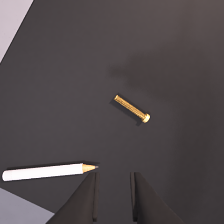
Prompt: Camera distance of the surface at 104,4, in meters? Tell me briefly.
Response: In camera coordinates, the surface at 104,4 has a depth of 0.237 meters.

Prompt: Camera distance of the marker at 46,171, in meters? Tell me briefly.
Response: In camera coordinates, the marker at 46,171 has a depth of 0.288 meters.

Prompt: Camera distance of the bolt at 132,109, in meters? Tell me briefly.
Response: In camera coordinates, the bolt at 132,109 has a depth of 0.269 meters.

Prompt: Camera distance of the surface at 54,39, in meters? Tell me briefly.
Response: In camera coordinates, the surface at 54,39 has a depth of 0.246 meters.

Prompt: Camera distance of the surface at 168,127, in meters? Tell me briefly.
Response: In camera coordinates, the surface at 168,127 has a depth of 0.291 meters.

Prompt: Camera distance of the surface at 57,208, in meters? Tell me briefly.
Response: In camera coordinates, the surface at 57,208 has a depth of 0.326 meters.

